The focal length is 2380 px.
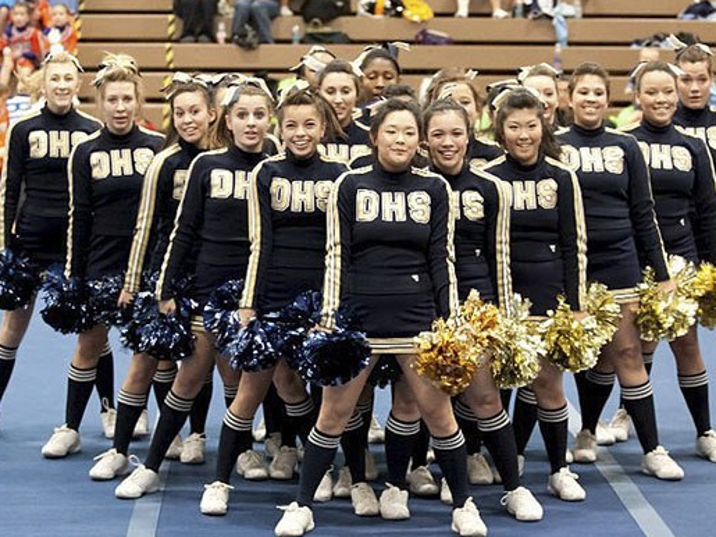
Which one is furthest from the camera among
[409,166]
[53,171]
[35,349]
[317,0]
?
[317,0]

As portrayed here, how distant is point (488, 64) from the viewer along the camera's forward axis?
73.3 ft

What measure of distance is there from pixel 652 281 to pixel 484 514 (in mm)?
1274

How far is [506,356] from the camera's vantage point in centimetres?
831

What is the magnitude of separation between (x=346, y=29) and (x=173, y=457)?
12.7m

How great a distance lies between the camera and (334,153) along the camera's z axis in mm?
9824

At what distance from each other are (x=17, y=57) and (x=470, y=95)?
12.7 meters

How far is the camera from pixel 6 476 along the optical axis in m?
9.44

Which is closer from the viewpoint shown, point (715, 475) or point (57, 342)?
point (715, 475)

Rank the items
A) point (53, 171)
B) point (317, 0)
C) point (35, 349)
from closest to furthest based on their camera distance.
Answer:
point (53, 171) < point (35, 349) < point (317, 0)

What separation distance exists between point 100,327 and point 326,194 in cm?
175

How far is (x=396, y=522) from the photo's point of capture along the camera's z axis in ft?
28.1

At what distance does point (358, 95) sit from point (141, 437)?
1787 millimetres

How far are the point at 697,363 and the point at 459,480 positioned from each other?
6.59 feet

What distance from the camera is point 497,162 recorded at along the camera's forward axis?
8.88m

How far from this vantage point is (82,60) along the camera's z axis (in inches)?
894

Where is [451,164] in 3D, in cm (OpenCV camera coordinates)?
(33, -37, 851)

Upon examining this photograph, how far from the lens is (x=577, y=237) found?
344 inches

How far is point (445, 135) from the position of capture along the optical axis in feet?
27.7

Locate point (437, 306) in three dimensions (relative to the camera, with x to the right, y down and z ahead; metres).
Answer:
(0.27, 0.13, 8.17)

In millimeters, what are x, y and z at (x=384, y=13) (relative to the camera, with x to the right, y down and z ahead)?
(248, -2399, 22333)

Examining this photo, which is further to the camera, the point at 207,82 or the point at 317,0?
the point at 317,0

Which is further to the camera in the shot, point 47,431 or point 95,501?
point 47,431
